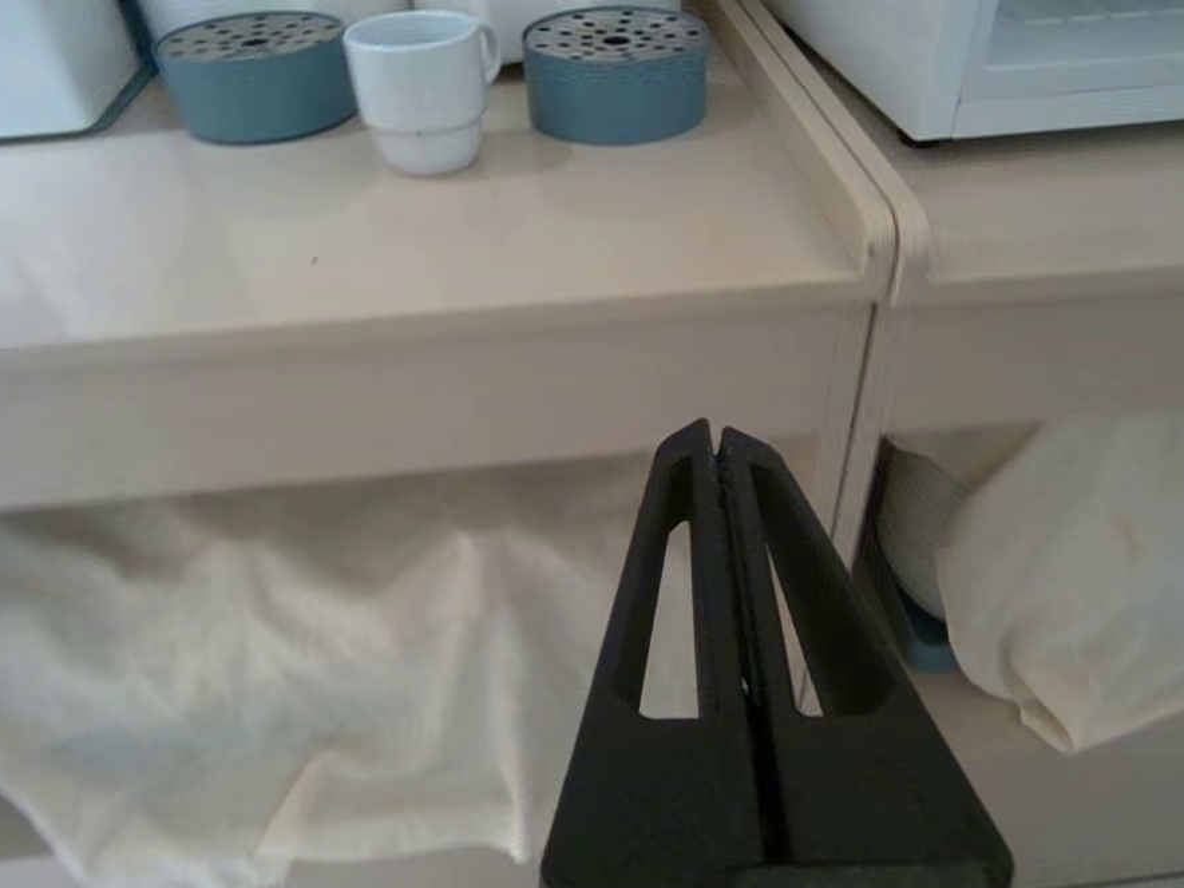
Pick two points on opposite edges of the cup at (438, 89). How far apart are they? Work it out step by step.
Physical size ≈ 7.5 cm
Edge pixels: (358, 102), (490, 82)
Size in pixels = √((490 − 358)² + (102 − 82)²) = 134 px
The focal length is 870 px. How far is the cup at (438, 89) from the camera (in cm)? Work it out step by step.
Depth = focal length × physical size / size in pixels = 870 × 7.5 / 134 = 48.7 cm
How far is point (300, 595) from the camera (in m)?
0.673
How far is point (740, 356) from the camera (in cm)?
44.4
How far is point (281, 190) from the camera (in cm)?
50.2
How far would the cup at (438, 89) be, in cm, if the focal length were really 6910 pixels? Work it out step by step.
Depth = focal length × physical size / size in pixels = 6910 × 7.5 / 134 = 386.8 cm
